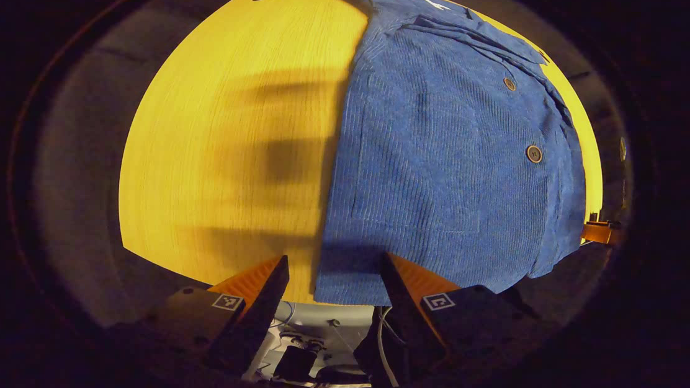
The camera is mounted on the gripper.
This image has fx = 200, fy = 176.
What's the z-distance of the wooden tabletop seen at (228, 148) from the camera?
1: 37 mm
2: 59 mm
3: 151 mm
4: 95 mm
3: 151 mm
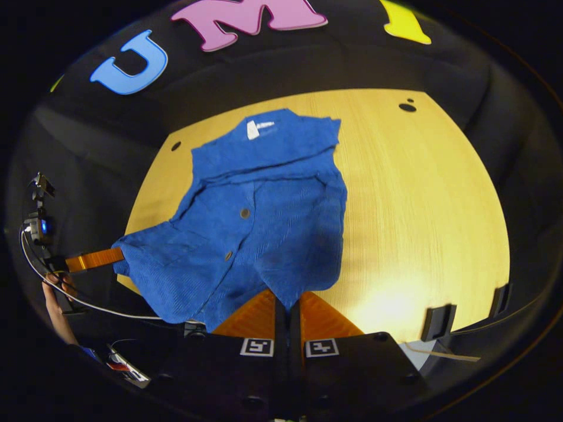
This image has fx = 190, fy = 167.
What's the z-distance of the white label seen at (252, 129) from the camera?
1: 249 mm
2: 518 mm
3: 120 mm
2: 518 mm
